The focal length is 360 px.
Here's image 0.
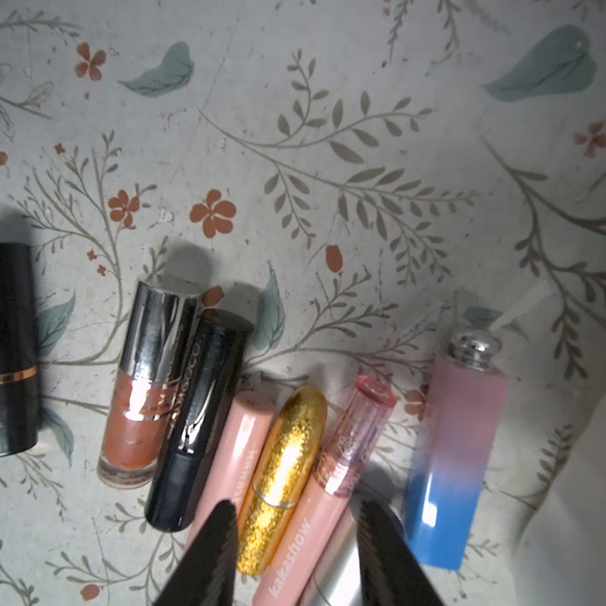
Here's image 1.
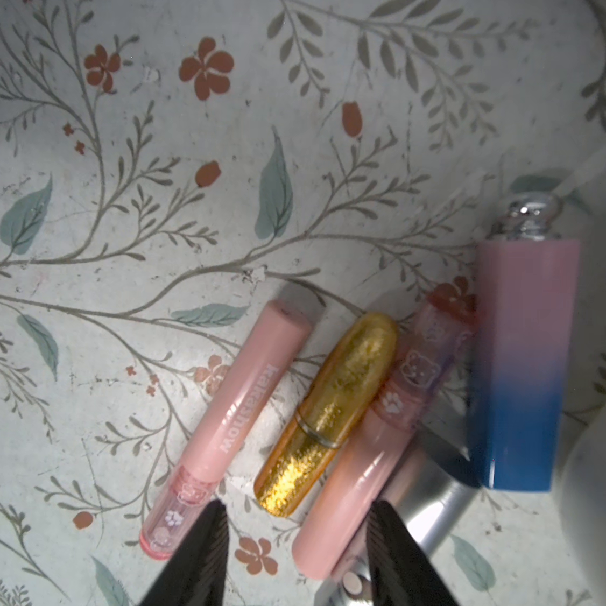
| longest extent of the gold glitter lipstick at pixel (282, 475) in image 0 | 7.9 cm. |
